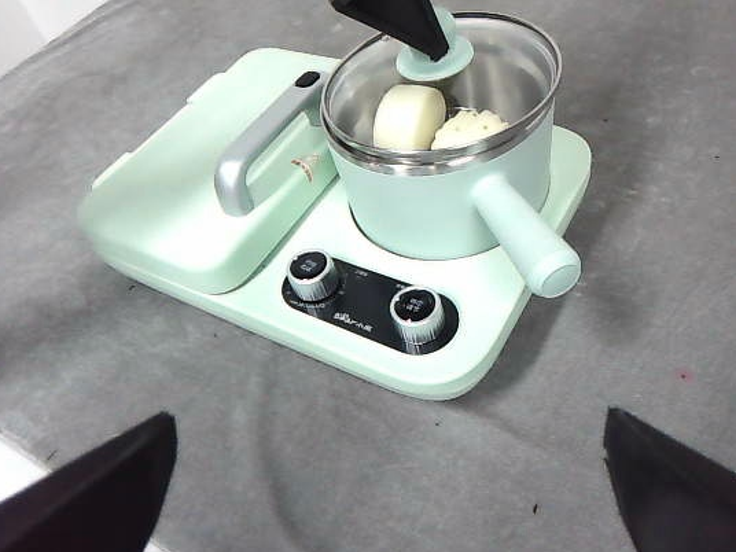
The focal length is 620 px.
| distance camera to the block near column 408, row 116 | 43.2 cm. |
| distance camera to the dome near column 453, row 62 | 38.9 cm. |
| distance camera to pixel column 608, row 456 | 11.8 cm. |
